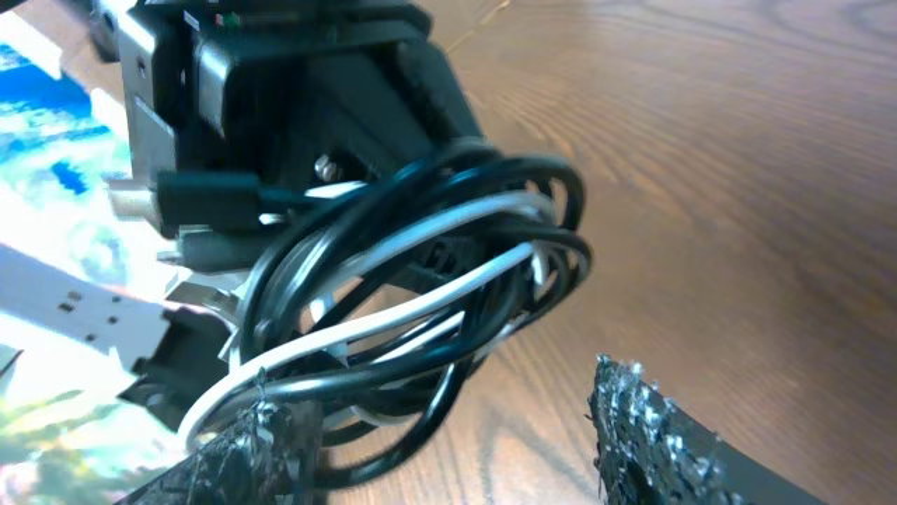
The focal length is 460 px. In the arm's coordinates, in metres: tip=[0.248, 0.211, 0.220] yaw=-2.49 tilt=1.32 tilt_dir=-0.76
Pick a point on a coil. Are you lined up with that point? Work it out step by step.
Coil: at (422, 239)
Spot straight below the gripper: below the image
Error right in the image ≈ 0.007 m
Error up in the image ≈ 0.031 m
Image right, in the arm's axes = (cos(yaw), sin(yaw)) = (cos(-2.49), sin(-2.49)) = (-0.795, -0.606)
Image up, in the arm's axes = (-sin(yaw), cos(yaw)) = (0.606, -0.795)
Move = error right × image right + error up × image up = 0.007 × (-0.795, -0.606) + 0.031 × (0.606, -0.795) = (0.013, -0.029) m
Target = tip + move = (0.248, 0.211) + (0.013, -0.029) = (0.261, 0.182) m
Distance to move = √(0.013² + (-0.029)²) = 0.032 m
Lined up (within 0.02 m)? 0.032 ≥ 0.02, so no
